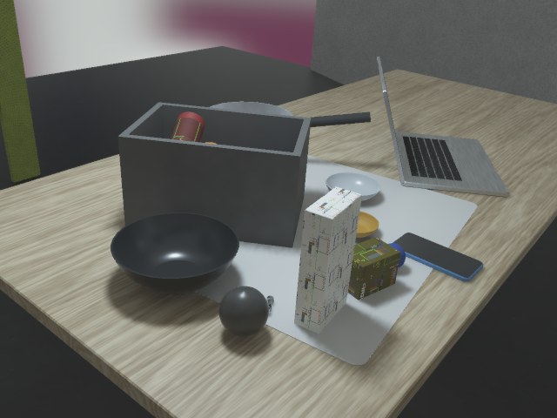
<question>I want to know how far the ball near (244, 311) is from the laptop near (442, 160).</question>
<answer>0.794 metres</answer>
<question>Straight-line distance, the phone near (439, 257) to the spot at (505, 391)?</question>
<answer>1.274 metres</answer>
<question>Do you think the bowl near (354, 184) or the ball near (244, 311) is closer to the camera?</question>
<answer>the ball</answer>
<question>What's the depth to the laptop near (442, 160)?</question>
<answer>1.307 metres</answer>
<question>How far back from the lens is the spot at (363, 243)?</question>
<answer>0.846 metres</answer>
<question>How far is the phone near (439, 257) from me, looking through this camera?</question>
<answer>0.922 metres</answer>
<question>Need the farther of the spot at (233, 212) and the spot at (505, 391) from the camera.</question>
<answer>the spot at (505, 391)</answer>
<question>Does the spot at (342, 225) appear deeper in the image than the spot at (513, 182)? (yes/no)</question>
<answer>no</answer>
